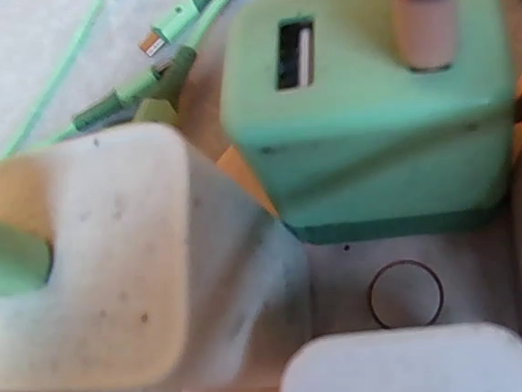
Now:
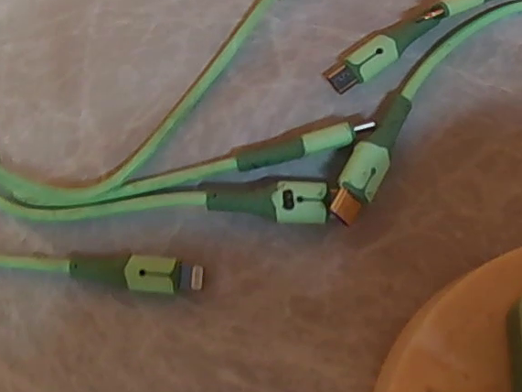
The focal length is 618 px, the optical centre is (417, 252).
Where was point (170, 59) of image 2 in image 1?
[39, 58]
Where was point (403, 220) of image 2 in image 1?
[210, 138]
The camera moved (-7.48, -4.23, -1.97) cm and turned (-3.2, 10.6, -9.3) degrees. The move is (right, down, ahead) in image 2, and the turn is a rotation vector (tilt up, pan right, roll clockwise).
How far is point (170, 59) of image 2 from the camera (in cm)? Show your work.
Match in image 1: (39, 58)
Lens distortion: too large to triangulate
Depth by eye: about 16.2 cm
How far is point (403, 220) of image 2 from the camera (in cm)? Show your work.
Match in image 1: (210, 138)
Lens distortion: too large to triangulate
Depth by eye: about 16.5 cm
